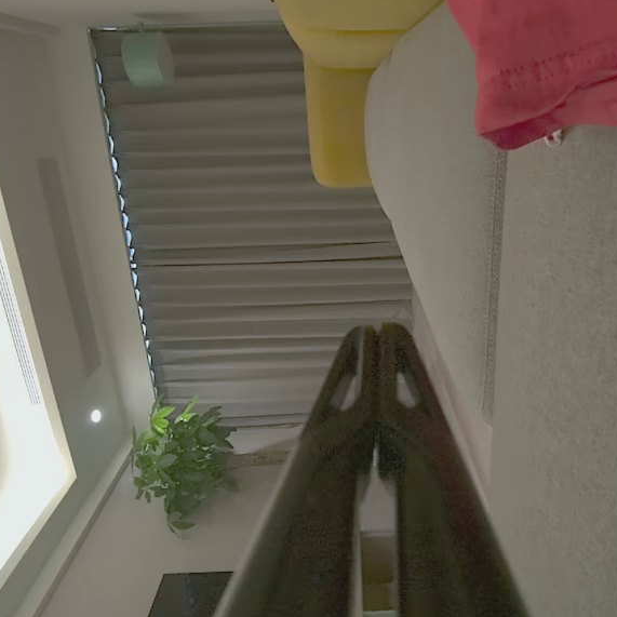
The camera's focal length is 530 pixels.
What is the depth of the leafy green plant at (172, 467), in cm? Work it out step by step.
Real span ≈ 57.6 cm
Edge pixels: (133, 470), (226, 463)
Span in the image = √((226 − 133)² + (470 − 463)²) = 93 px
Distance from the camera = focal length × real span / span in the image = 530 × 57.6 / 93 = 328.3 cm
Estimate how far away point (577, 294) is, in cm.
24.4
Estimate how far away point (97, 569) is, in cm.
295.2
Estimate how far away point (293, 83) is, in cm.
341.8
